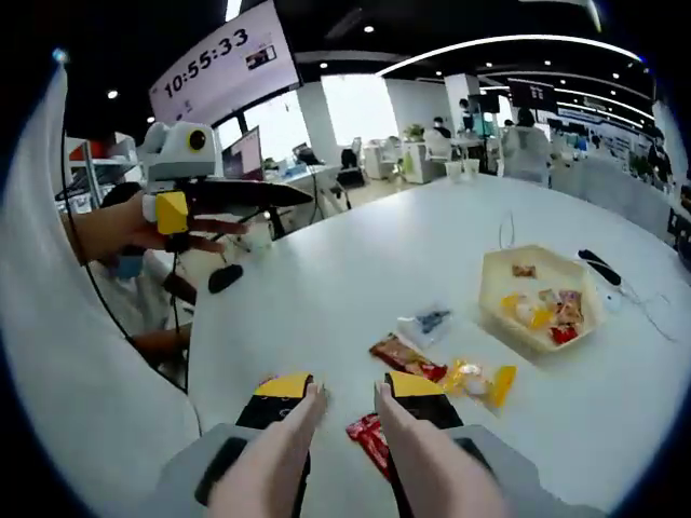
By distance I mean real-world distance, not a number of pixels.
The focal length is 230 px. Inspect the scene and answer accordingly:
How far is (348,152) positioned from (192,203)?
2.404 metres

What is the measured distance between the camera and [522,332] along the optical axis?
19.3 centimetres

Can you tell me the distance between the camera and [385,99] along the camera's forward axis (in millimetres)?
4438

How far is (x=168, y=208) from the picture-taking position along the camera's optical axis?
99 mm

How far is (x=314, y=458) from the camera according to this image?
0.157m

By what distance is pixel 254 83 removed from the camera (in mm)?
447

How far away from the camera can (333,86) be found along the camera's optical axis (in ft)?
12.743

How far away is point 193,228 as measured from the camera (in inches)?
9.39

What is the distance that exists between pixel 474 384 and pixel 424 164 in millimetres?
3885

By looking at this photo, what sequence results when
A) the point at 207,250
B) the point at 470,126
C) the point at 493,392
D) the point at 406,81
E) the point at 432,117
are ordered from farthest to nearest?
the point at 432,117 → the point at 406,81 → the point at 470,126 → the point at 207,250 → the point at 493,392

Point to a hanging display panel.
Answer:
(228, 65)

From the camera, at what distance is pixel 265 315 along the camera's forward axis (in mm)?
358

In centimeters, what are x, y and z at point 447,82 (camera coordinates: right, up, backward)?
(252.8, 481.9, -406.2)

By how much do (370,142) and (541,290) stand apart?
15.927ft

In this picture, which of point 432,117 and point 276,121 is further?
point 432,117

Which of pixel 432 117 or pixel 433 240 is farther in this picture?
pixel 432 117

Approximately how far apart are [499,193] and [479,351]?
64.0 centimetres

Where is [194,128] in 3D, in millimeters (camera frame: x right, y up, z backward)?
(-162, 145, -164)
